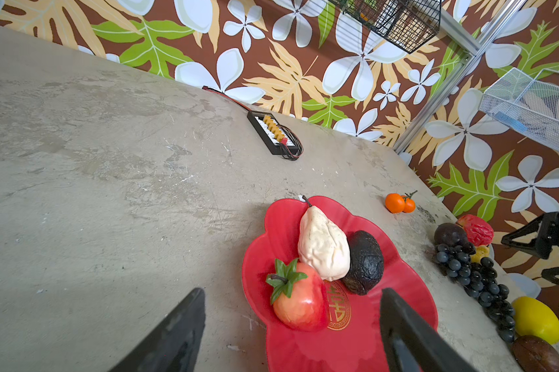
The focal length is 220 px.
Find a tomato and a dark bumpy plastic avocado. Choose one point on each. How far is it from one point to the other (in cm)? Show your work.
Tomato: pixel (302, 309), depth: about 21.2 cm
Dark bumpy plastic avocado: pixel (363, 276), depth: about 28.1 cm
Difference across the image: about 8.1 cm
Depth difference = 28.1 - 21.2 = 6.9 cm
Straight-line distance = sqrt(difference across the image^2 + depth difference^2) = sqrt(8.1^2 + 6.9^2) = 10.6 cm
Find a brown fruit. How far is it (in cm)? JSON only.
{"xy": [537, 356], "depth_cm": 33.4}
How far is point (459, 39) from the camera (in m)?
0.68
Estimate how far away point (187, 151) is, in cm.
36.5
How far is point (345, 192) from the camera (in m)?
0.49
